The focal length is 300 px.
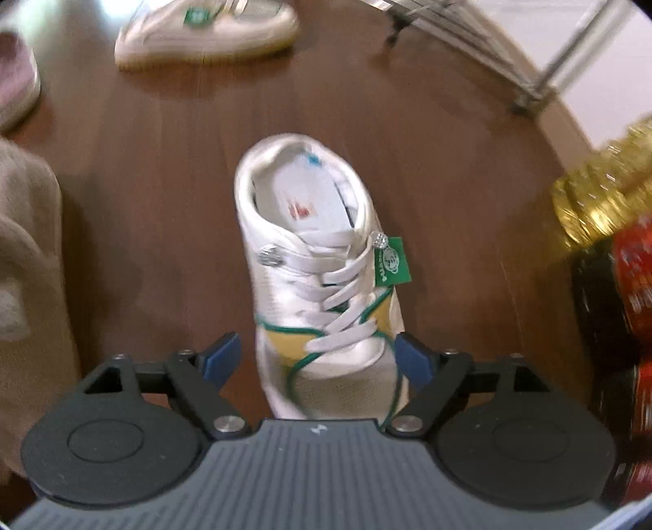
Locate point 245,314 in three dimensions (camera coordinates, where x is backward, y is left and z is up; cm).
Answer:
(-22.8, 6.0, -3.7)

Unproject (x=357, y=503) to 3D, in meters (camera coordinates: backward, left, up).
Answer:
(-0.038, -0.006, -0.039)

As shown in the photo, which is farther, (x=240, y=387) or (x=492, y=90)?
(x=492, y=90)

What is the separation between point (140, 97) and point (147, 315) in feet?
0.82

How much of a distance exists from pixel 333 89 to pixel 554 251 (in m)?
0.36

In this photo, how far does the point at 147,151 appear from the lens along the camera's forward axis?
0.25 metres

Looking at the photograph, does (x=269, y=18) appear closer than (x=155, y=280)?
No

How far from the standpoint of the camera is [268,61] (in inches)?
12.60

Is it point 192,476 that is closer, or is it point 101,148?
point 192,476

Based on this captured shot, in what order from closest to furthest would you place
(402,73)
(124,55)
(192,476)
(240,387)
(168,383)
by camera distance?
(192,476), (168,383), (240,387), (124,55), (402,73)

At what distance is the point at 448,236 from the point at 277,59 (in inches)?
11.94

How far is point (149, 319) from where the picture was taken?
209 mm

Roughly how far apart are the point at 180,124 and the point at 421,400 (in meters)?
0.32

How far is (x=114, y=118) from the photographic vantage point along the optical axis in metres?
0.25

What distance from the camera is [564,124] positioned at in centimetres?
34.3

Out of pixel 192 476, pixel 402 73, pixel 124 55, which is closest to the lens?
pixel 192 476

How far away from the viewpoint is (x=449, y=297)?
0.884 feet

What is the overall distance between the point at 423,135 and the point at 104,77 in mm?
426

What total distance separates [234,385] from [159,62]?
39.1 centimetres

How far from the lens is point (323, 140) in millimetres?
294

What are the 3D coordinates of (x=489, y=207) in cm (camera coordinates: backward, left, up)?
(-32.1, -19.9, 7.0)

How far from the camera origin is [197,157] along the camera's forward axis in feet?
0.85

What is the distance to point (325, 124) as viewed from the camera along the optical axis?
0.30 m
